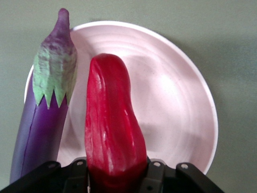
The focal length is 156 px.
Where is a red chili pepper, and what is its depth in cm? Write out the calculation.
Position in the image: (110, 120)
Opposite edges: (85, 126), (136, 119)
Span in pixels = √((136 − 85)² + (126 − 119)²) = 51 px
Physical span ≈ 3.6 cm
Distance from the camera = focal length × physical span / span in pixels = 156 × 3.6 / 51 = 11.0 cm
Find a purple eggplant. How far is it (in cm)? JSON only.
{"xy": [38, 125], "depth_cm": 13.0}
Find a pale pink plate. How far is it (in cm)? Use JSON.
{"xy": [180, 100], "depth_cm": 14.8}
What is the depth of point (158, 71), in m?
0.147
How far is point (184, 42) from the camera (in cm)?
14.0
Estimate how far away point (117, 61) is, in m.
0.116
